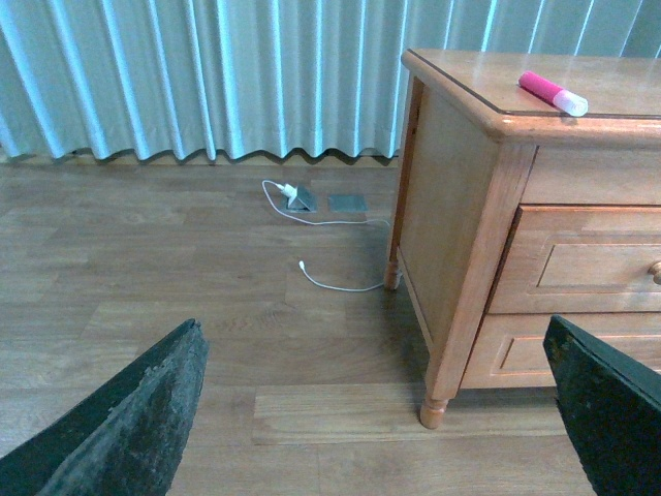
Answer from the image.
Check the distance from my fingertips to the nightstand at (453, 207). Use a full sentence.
The distance separating the nightstand at (453, 207) from the fingertips is 43.7 cm.
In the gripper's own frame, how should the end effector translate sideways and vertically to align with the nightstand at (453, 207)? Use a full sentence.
To line the gripper up with the nightstand at (453, 207) in its own frame, it should move 14.3 cm to the right and 13.7 cm down.
